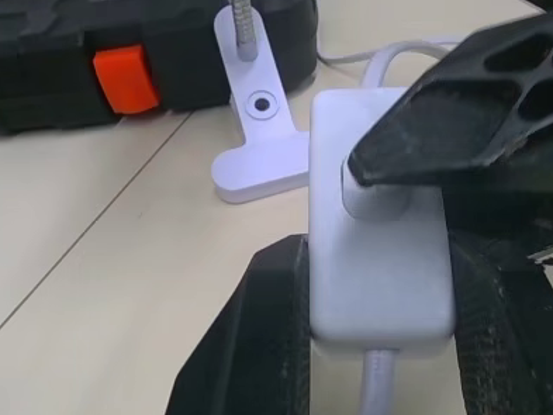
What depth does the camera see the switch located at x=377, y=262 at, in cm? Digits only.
8.6
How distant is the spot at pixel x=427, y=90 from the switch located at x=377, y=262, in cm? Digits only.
2.7
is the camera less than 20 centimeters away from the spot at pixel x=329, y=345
Yes.
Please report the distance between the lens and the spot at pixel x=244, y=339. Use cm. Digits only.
6.9
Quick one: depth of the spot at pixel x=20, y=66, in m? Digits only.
0.392
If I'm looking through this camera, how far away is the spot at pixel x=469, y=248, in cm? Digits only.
7.8
